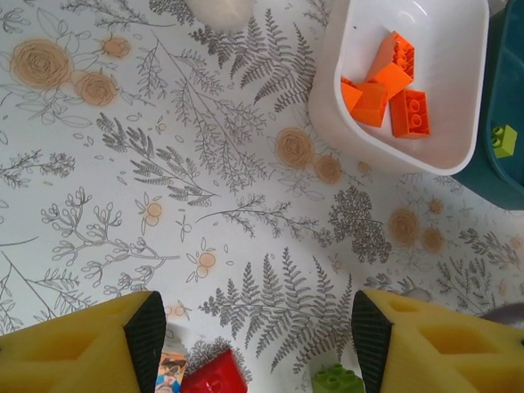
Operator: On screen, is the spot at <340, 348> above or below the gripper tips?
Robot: The spot at <340, 348> appears below the gripper tips in the photo.
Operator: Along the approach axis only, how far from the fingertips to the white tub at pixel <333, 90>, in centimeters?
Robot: 20.9 centimeters.
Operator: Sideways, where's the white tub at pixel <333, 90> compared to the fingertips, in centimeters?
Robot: Maybe 6.2 centimeters right.
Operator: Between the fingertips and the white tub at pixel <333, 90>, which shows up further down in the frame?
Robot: In the frame, the fingertips appear further down.
